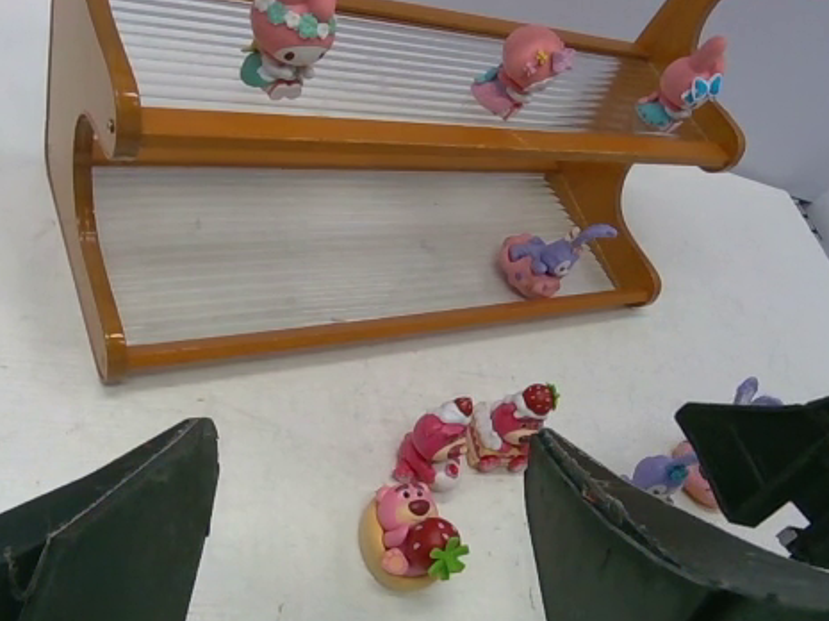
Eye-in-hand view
The pink-and-purple toy @ 690,79 measures thirty-eight millimetres across.
The flower collar @ 311,29 and the purple bunny @ 557,257 sit about three hundred three millimetres from each other.
In reality, the strawberry @ 434,548 is thirty-three millimetres wide.
The distance separating the pink-and-purple toy @ 690,79 and the strawberry @ 434,548 is roughly three hundred eighty-five millimetres.
Between the purple bunny @ 557,257 and the flower collar @ 311,29, the one that comes first in depth is the flower collar.
Out of the pink-and-purple toy @ 690,79 and the strawberry @ 434,548, the one further from the camera is the pink-and-purple toy.
